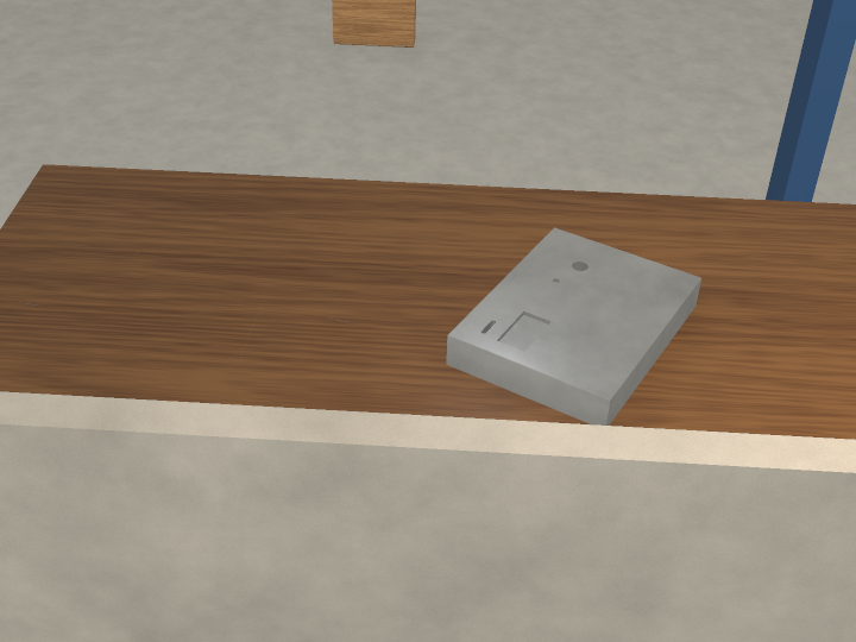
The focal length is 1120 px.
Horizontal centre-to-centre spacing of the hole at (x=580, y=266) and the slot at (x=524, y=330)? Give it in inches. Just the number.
4.9

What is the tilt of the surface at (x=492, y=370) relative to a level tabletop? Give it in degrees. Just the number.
90

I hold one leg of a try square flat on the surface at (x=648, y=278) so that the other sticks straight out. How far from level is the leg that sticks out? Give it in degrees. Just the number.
90

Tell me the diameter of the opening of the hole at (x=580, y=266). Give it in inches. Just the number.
0.6

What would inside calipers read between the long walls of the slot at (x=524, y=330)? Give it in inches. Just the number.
1.1

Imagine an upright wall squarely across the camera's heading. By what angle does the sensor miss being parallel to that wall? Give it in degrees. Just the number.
38

